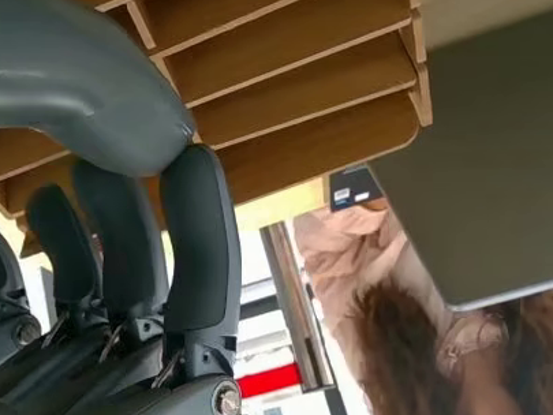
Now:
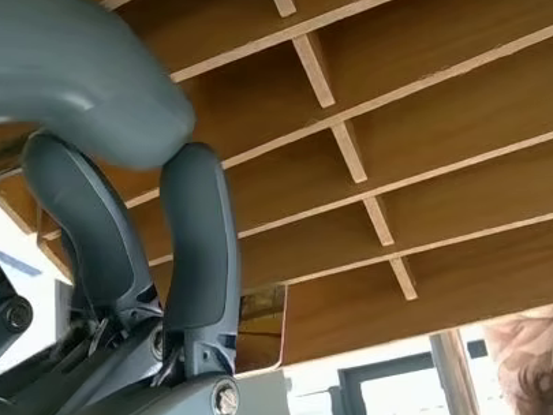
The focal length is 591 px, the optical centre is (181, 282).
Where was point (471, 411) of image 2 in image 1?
[306, 327]
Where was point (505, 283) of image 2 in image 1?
[272, 171]
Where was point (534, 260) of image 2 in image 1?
[288, 155]
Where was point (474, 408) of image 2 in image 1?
[308, 325]
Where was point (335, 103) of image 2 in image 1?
[155, 46]
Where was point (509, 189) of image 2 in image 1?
[266, 106]
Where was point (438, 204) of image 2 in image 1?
[225, 118]
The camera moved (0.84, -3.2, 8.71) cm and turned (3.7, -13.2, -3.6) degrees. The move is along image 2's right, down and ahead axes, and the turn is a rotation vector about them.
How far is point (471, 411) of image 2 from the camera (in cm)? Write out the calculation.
Same point in image 1: (306, 327)
Lens distortion: small
Corrected for the turn = (306, 327) rotated by (-3.7, 13.2, 3.6) degrees = (455, 384)
Parallax in y = 384 - 411 = -27 px
Pixels from centre = 384 - 282 = 102 px
Depth = (focal length * move down - pixels from centre * move ahead) / parallax = (591 * (-3.2) - 102 * 8.71) / (-27) = (-1891.2 - 888.42) / (-27) = -2779.62 / (-27) = 102.9 cm
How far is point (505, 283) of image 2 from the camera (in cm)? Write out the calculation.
Same point in image 1: (272, 171)
Lens distortion: small
Corrected for the turn = (272, 171) rotated by (-3.7, 13.2, 3.6) degrees = (424, 215)
Parallax in x = 424 - 505 = -81 px
Pixels from centre = 424 - 181 = 243 px
Depth = (focal length * move right - pixels from centre * move ahead) / parallax = (591 * 0.84 - 243 * 8.71) / (-81) = (496.44 - 2116.53) / (-81) = -1620.09 / (-81) = 20.0 cm
